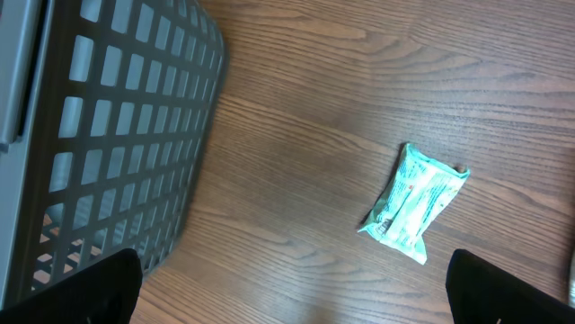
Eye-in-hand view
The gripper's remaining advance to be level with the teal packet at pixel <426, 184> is 22.4 cm.
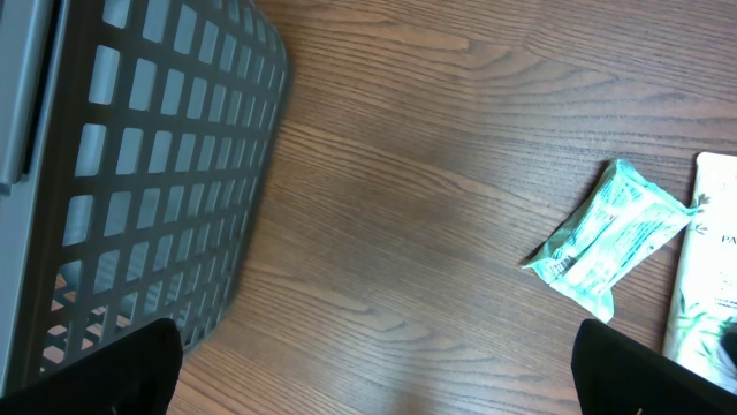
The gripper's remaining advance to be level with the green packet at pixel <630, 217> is 20.5 cm.
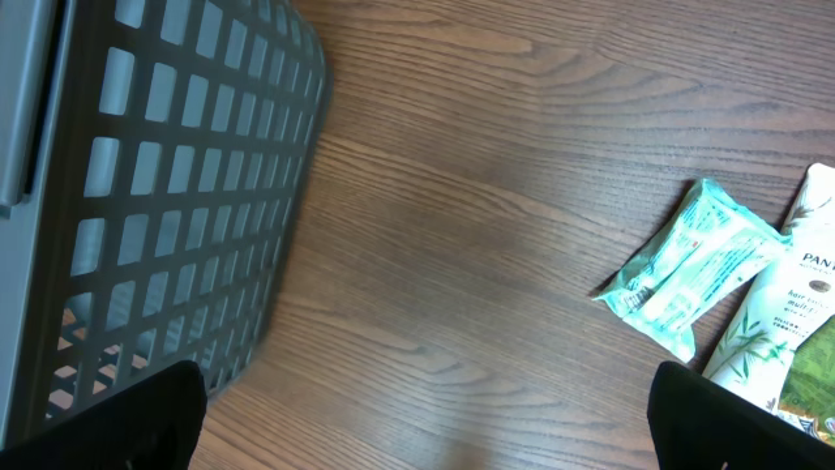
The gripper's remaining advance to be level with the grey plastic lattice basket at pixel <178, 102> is 14.0 cm.
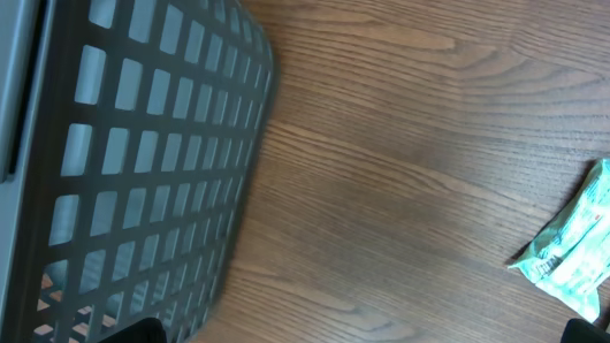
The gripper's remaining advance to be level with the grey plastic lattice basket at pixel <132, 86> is 13.3 cm.
